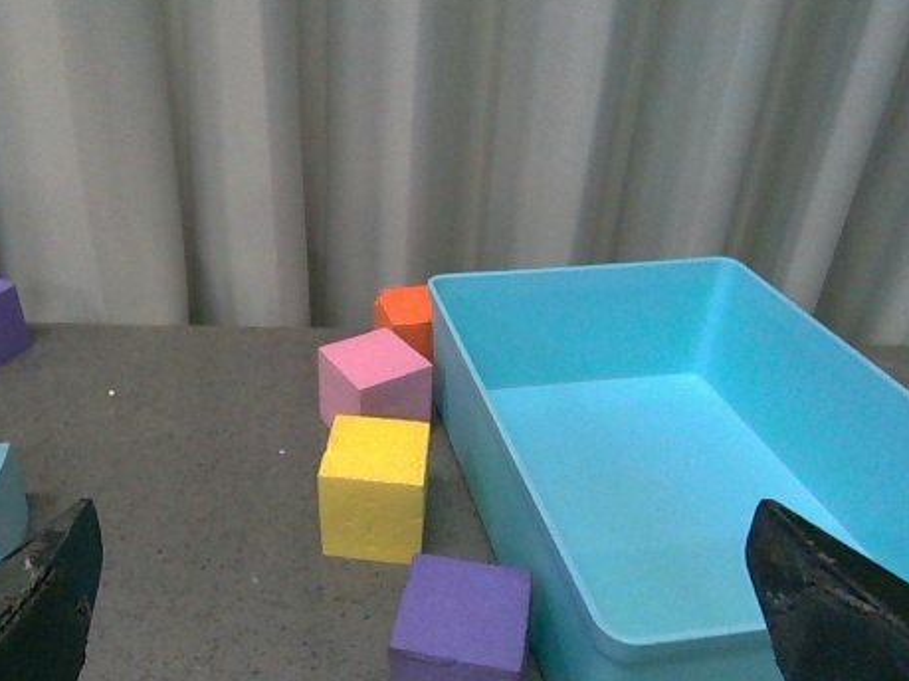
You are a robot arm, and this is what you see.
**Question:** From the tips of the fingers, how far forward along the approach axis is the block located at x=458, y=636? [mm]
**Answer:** Around 163 mm

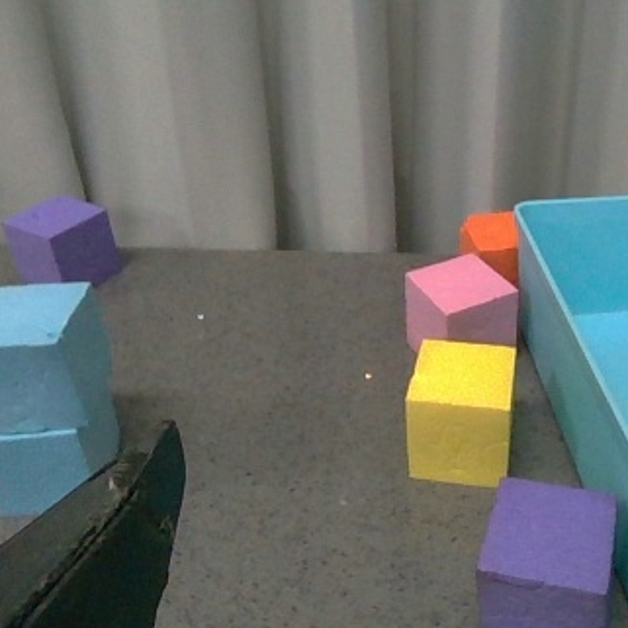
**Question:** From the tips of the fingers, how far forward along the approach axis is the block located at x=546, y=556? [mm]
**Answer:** Around 164 mm

